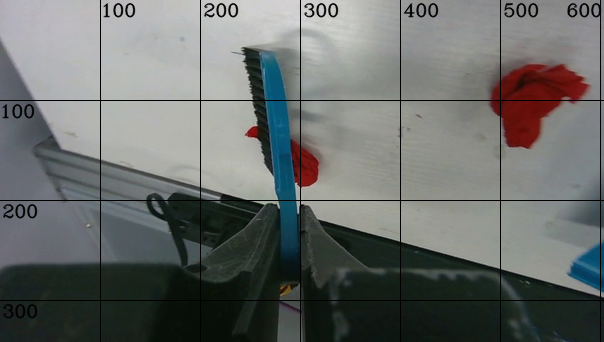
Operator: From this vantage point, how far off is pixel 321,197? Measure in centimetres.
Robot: About 27.2 cm
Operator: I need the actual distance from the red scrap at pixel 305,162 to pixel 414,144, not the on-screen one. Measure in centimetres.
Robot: About 8.0 cm
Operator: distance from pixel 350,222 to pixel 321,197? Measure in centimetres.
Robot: About 3.6 cm
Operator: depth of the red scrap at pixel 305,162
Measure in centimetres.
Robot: About 23.7 cm
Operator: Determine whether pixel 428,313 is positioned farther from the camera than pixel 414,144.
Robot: No
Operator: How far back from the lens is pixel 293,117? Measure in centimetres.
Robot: About 23.2 cm
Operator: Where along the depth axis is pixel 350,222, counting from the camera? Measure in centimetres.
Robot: About 28.0 cm
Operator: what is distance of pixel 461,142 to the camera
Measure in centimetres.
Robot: About 20.1 cm
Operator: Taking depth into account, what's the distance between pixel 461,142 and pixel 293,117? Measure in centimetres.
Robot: About 11.8 cm
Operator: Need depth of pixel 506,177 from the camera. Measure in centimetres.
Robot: About 20.6 cm
